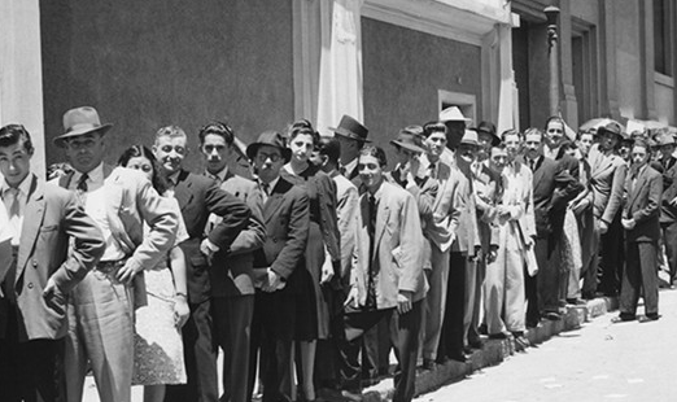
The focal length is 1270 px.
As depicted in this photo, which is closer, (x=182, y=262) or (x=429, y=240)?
(x=182, y=262)

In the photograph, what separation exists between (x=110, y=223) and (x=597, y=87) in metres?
23.6

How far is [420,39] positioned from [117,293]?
1355cm

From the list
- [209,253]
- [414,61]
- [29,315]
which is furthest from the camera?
[414,61]

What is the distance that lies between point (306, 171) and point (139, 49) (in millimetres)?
3929

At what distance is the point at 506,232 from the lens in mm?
12935

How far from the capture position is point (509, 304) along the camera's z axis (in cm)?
1283

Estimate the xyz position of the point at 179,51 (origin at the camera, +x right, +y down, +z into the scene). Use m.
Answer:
(-1.70, -1.60, 13.61)

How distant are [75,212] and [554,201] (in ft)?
26.2

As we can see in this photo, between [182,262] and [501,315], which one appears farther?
[501,315]

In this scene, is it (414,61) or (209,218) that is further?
(414,61)

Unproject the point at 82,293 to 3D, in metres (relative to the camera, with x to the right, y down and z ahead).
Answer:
(-1.46, 0.53, 7.23)

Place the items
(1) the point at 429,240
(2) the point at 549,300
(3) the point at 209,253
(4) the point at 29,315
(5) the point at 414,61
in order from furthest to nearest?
1. (5) the point at 414,61
2. (2) the point at 549,300
3. (1) the point at 429,240
4. (3) the point at 209,253
5. (4) the point at 29,315

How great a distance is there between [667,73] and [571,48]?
9581 millimetres

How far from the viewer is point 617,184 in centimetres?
1508

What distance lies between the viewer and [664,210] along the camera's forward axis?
1726 centimetres

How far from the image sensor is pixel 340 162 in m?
10.2

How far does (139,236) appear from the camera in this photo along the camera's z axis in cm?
756

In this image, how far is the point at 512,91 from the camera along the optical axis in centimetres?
2309

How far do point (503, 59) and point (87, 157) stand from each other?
53.6ft

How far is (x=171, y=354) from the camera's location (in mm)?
7773

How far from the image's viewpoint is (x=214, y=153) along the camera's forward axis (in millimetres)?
8673

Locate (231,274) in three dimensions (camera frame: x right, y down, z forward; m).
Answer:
(-0.72, 0.49, 8.59)
